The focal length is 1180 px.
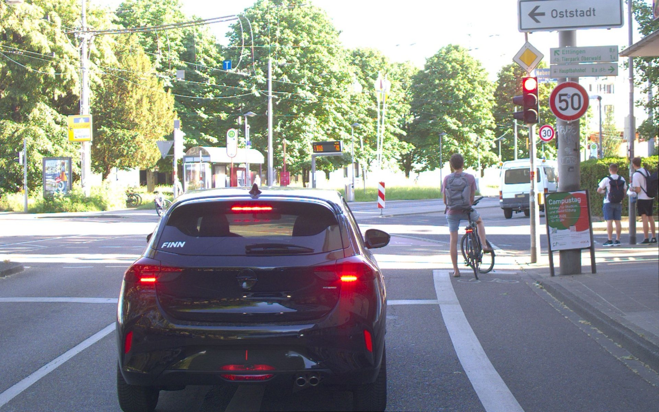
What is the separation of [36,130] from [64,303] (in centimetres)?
4723

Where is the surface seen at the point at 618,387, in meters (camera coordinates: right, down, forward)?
(2.13, 1.35, 8.61)

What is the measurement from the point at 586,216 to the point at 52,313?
27.5 m

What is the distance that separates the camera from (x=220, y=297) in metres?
6.97

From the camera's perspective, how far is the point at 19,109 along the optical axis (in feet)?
202

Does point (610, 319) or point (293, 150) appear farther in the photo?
point (293, 150)

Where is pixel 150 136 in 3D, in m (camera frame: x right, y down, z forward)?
(-9.56, -3.49, 63.54)

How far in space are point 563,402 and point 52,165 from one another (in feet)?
177

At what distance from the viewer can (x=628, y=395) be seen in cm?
832

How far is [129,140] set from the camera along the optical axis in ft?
208

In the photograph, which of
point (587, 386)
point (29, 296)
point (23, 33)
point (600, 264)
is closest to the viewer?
point (587, 386)

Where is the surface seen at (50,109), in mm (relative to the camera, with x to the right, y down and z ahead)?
(-14049, -4669, 59690)

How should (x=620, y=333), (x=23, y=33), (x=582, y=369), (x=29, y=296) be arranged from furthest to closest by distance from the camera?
(x=23, y=33) → (x=29, y=296) → (x=620, y=333) → (x=582, y=369)

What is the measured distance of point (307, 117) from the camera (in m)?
76.6

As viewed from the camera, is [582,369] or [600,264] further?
[600,264]

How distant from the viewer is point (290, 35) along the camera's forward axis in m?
74.1

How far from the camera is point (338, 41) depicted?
249 feet

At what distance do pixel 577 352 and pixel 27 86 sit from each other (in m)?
52.3

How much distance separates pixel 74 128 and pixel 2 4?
25.5 feet

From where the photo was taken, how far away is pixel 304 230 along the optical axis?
7272 mm

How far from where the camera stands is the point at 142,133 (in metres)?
62.8

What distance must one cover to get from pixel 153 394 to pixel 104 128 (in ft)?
159
